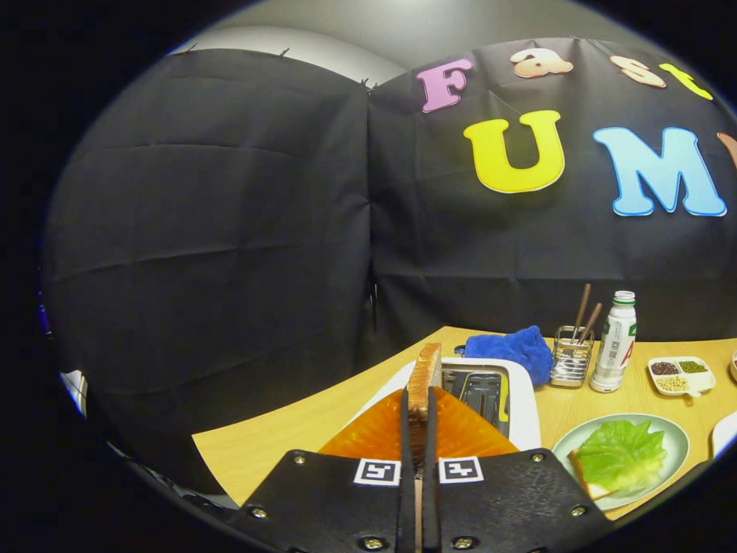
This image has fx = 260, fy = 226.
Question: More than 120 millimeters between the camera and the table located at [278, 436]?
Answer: Yep.

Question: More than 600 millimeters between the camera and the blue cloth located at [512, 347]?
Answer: Nope.

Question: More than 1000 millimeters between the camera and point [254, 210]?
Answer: Nope.

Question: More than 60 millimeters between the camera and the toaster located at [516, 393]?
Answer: Yep.

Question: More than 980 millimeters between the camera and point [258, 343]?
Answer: Nope.

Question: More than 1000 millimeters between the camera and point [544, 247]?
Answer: Nope.

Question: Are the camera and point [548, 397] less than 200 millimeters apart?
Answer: Nope.

